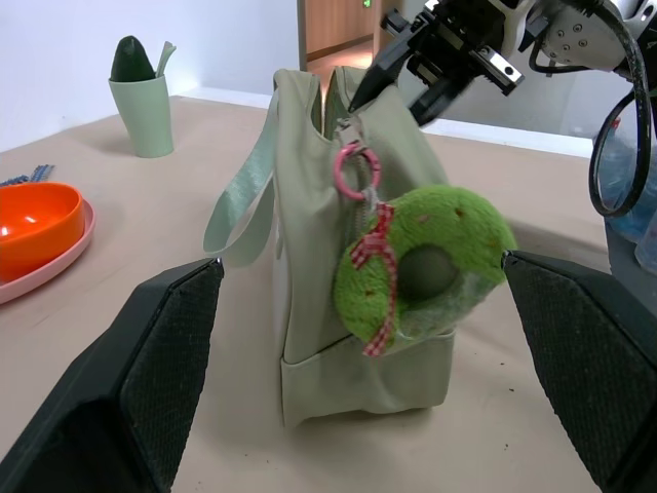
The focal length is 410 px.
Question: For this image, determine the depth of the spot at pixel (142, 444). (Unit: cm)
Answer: 6.1

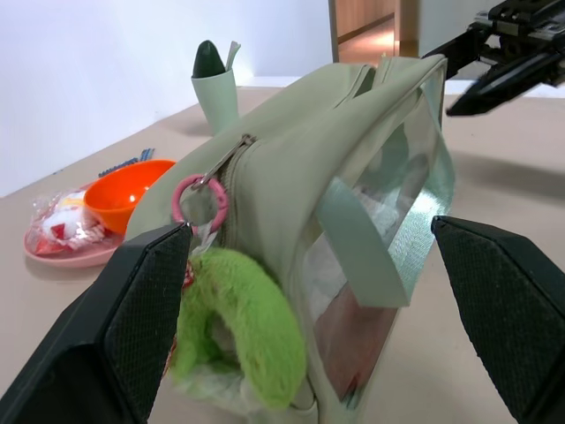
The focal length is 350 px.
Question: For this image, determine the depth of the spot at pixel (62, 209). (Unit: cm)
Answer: 37.4

